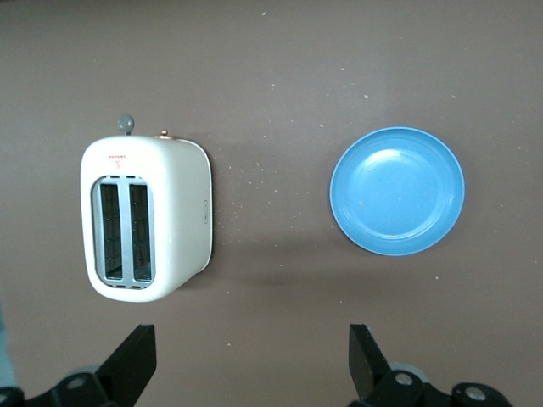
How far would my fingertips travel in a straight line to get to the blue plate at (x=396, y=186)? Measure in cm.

Measured at the fingertips, my distance to the blue plate is 41.7 centimetres.

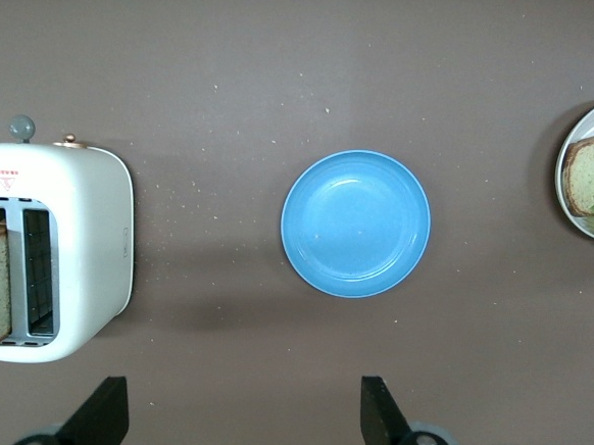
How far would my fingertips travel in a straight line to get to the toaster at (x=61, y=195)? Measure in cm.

Measured at the fingertips, my distance to the toaster is 29.9 centimetres.

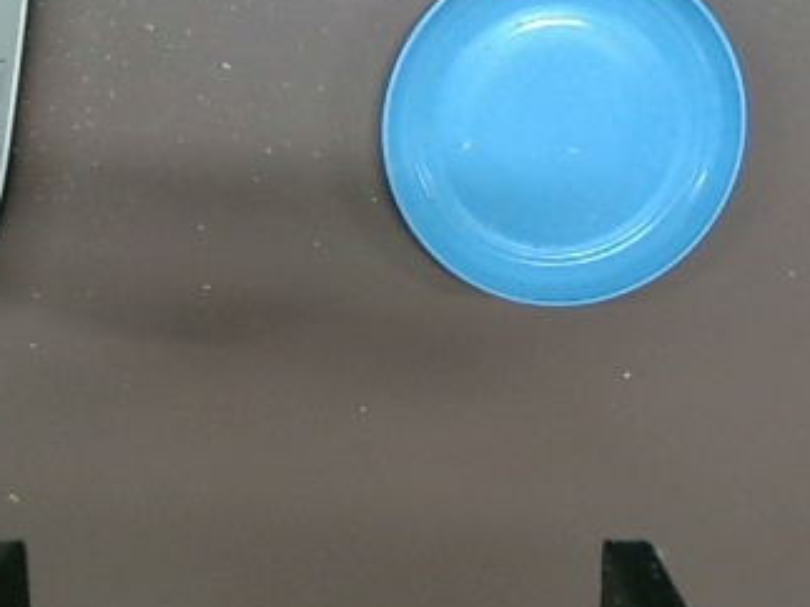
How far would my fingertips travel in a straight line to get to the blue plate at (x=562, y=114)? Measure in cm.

Measured at the fingertips, my distance to the blue plate is 40.9 centimetres.

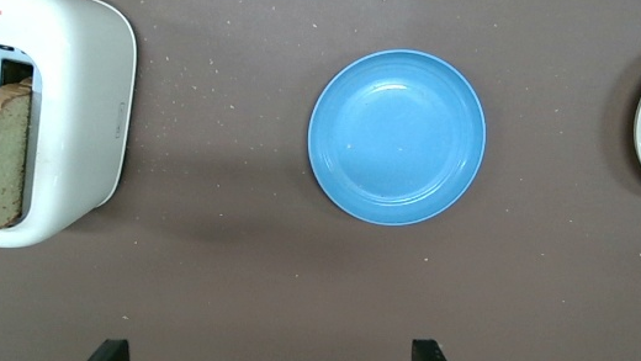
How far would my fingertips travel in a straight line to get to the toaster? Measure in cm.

Measured at the fingertips, my distance to the toaster is 33.7 centimetres.

